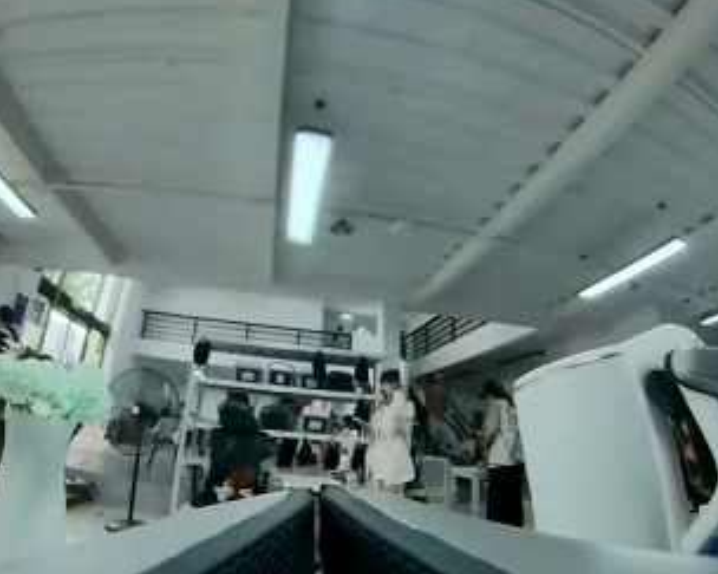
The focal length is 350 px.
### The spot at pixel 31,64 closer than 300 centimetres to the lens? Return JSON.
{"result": true}

